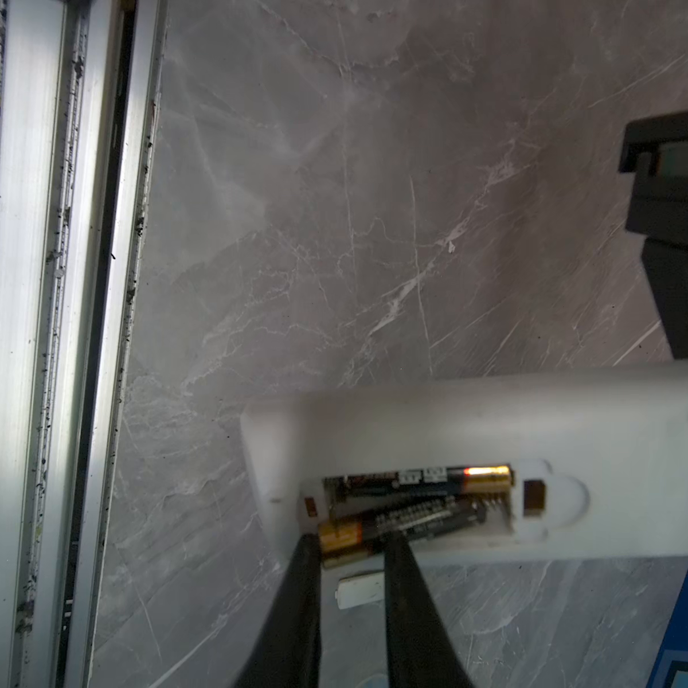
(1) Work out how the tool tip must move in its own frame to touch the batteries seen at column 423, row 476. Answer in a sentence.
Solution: Relative to the jaws and in their own frame, the batteries seen at column 423, row 476 is 0.017 meters to the right, 0.017 meters up and 0.007 meters forward.
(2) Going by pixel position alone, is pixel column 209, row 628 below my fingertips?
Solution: Yes.
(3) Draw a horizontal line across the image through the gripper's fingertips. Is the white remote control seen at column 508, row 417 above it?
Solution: Yes.
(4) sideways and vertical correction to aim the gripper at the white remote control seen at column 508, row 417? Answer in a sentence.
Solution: For the TCP to aim directly at the white remote control seen at column 508, row 417, the required in-plane correction is 0.035 meters to the right and 0.032 meters up.
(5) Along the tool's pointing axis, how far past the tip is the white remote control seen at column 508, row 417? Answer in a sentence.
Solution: Only counting the approach direction, the white remote control seen at column 508, row 417 is forward of the fingertip plane by 0.008 meters.
